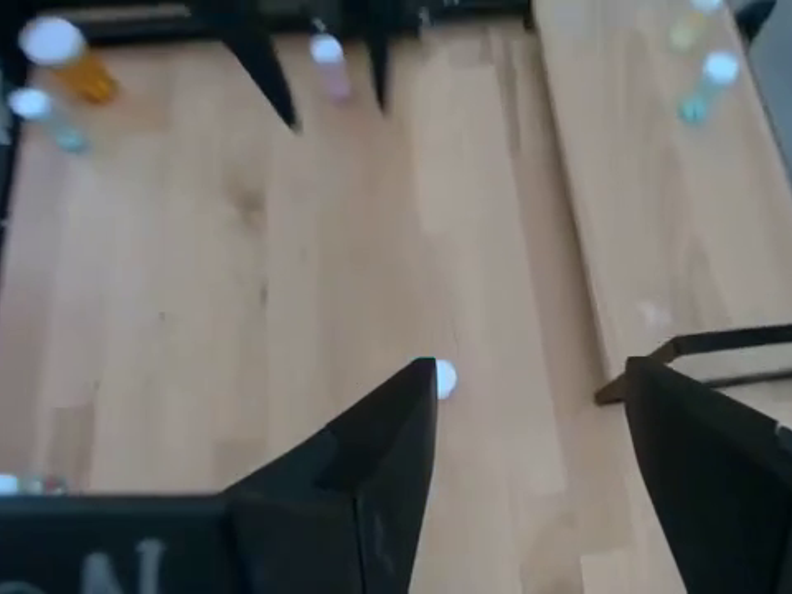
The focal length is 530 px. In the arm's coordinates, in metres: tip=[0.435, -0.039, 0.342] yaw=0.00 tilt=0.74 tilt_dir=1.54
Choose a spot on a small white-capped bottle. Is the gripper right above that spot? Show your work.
Small white-capped bottle: at (718, 76)
Spot straight below the gripper: (477, 471)
Gap right in the image ≈ 0.195 m
Gap up in the image ≈ 0.303 m
Image right, in the arm's axes = (cos(yaw), sin(yaw)) = (cos(0.00), sin(0.00)) = (1.000, 0.000)
Image up, in the arm's axes = (-sin(yaw), cos(yaw)) = (0.000, 1.000)
Move = gap right * image right + gap up * image up = 0.195 * (1.000, 0.000) + 0.303 * (0.000, 1.000) = (0.195, 0.303) m
Target = tip + move = (0.435, -0.039) + (0.195, 0.303) = (0.630, 0.264) m
Distance to move = sqrt(0.195^2 + 0.303^2) = 0.360 m
Lined up (within 0.02 m)? 0.360 >= 0.02, so no
